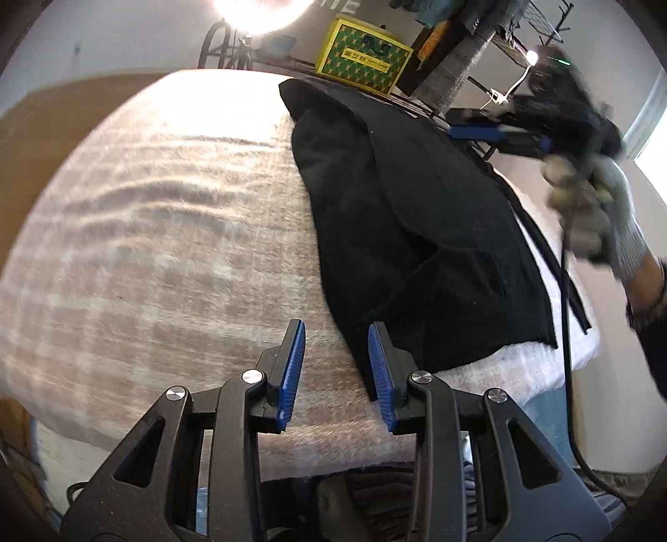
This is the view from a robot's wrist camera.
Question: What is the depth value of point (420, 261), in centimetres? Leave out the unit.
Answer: 22.5

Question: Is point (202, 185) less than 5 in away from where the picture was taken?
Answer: Nope

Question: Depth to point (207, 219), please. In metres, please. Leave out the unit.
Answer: 0.183

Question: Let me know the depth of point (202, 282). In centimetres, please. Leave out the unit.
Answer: 15.5

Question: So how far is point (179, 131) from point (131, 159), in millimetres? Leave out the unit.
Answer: 76

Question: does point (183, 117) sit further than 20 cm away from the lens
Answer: Yep

